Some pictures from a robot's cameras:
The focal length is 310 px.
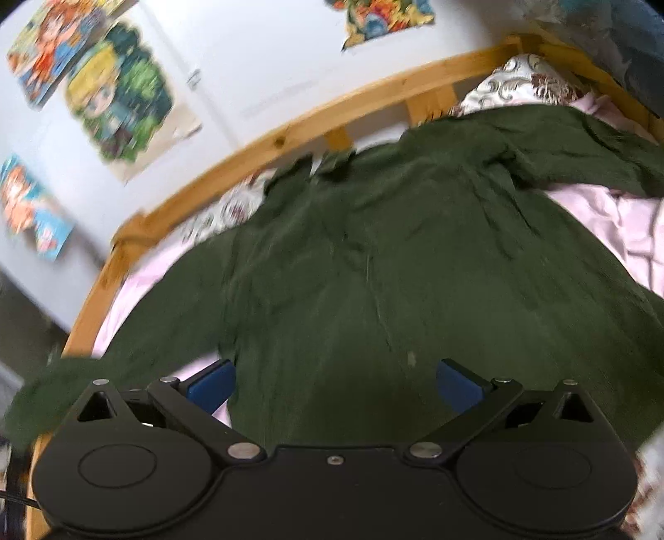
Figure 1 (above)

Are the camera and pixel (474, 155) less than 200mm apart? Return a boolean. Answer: false
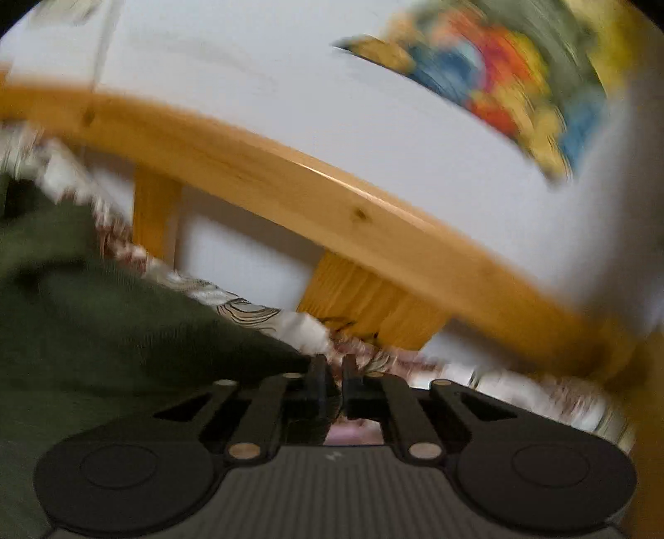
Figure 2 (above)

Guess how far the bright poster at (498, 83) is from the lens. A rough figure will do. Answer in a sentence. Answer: I'd say 209mm.
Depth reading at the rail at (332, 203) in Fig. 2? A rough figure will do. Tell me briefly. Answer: 241mm from the camera.
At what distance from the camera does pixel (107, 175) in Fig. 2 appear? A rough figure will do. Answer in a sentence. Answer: That's 269mm.
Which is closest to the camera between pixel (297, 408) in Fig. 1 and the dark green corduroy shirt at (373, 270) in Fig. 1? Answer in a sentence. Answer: Pixel (297, 408) in Fig. 1 is nearer.
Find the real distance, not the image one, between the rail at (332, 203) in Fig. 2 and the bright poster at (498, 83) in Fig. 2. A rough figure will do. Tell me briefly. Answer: Approximately 196mm.
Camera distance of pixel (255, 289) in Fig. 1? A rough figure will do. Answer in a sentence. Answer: It's 454mm away.
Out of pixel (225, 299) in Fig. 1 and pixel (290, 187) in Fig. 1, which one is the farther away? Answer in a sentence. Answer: I'd go with pixel (290, 187) in Fig. 1.
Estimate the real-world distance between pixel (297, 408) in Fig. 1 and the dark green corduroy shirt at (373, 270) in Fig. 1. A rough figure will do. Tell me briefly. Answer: Roughly 222mm.
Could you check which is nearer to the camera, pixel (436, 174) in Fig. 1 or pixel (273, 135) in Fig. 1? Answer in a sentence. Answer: Pixel (436, 174) in Fig. 1 is nearer.
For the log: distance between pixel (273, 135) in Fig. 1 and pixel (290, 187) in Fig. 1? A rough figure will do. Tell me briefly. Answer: Approximately 155mm.
